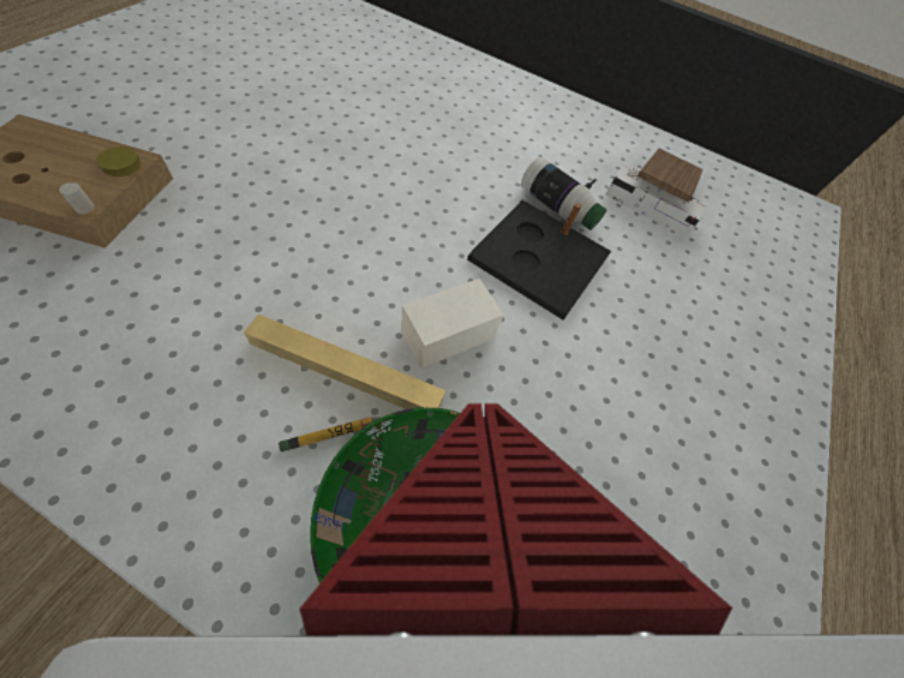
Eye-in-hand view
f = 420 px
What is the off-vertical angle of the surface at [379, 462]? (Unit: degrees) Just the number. 44
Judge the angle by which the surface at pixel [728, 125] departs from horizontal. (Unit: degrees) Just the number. 90
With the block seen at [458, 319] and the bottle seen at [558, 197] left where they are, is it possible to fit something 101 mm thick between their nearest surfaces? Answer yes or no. yes
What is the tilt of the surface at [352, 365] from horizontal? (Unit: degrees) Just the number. 0
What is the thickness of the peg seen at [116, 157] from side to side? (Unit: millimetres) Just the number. 36
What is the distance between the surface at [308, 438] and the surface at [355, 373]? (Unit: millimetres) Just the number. 64
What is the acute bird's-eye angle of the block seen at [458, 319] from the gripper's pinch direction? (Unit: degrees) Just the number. 28
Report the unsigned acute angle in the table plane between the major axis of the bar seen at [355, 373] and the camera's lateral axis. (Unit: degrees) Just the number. 21
